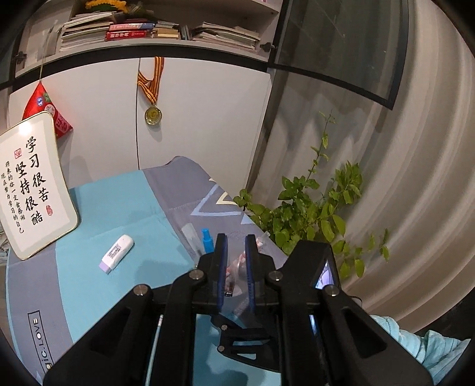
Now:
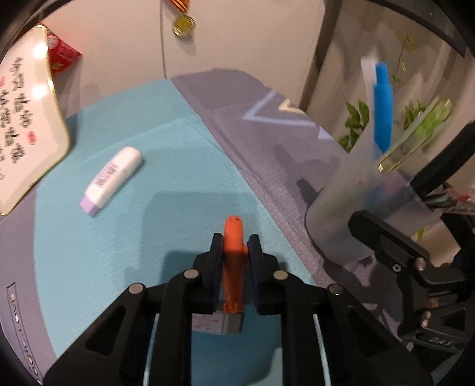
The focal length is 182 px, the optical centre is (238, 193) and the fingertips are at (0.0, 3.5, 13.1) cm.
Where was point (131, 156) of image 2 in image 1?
[128, 241]
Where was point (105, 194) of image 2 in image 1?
[115, 262]
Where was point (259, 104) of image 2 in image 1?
[203, 201]
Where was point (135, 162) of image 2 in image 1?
[130, 245]
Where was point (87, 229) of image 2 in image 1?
[105, 281]
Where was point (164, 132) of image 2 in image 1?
[143, 224]
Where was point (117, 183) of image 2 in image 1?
[120, 256]
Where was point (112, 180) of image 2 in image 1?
[118, 254]
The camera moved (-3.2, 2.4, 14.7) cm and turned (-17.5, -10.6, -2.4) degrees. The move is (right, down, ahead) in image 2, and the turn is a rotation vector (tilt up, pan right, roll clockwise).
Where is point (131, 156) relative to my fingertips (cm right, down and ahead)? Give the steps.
Same point in image 1: (128, 241)
Lens distortion: too large to triangulate
Depth by eye: about 14.7 cm
Right of the camera: about -10.0 cm
Down from the camera: about -3.5 cm
Offset = (right, down, depth) - fingertips = (-10.0, -3.5, 14.7) - (0.0, 3.5, 13.1) = (-10.0, -7.0, 1.6) cm
Between the fingers? no
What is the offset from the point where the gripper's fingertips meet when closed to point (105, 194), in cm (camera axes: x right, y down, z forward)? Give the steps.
Same point in image 1: (115, 262)
Lens distortion: too large to triangulate
Depth by eye: about 13.1 cm
Right of the camera: about -11.9 cm
Down from the camera: about 0.1 cm
Offset = (right, down, depth) - fingertips = (-11.9, 0.1, 13.1) - (0.0, 3.5, 13.1) = (-11.9, -3.4, 0.0) cm
Between the fingers? no
